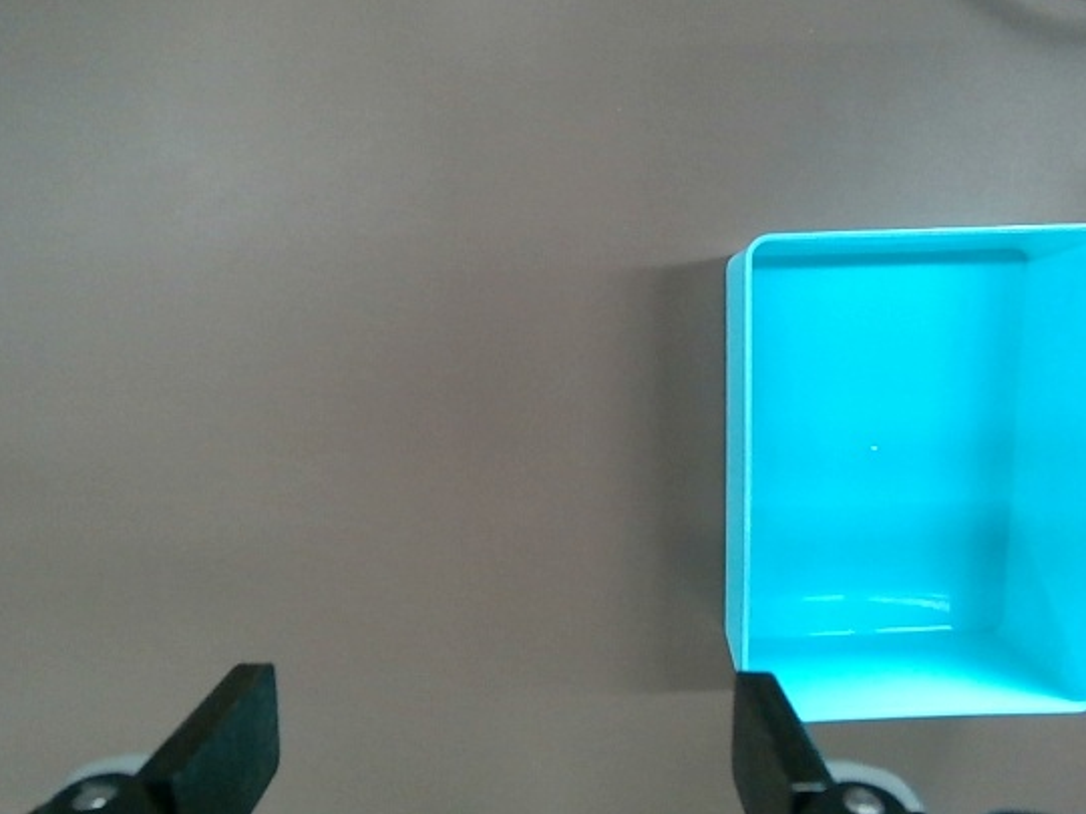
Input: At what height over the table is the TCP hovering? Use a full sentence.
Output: The fingertips are 42.1 cm off the table.
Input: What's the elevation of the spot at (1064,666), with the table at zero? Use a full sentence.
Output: Relative to the table, the height of the spot at (1064,666) is 6.9 cm.
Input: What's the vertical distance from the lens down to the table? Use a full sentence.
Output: The lens's height over the table is 57.3 cm.
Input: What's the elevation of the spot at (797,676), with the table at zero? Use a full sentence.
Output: The spot at (797,676) is 5.2 cm above the table.
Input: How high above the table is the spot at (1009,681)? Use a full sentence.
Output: Relative to the table, the height of the spot at (1009,681) is 6.4 cm.
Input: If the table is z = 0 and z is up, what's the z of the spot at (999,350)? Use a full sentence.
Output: Relative to the table, the height of the spot at (999,350) is 0.0 cm.
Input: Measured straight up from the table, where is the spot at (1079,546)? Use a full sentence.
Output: Relative to the table, the height of the spot at (1079,546) is 6.5 cm.
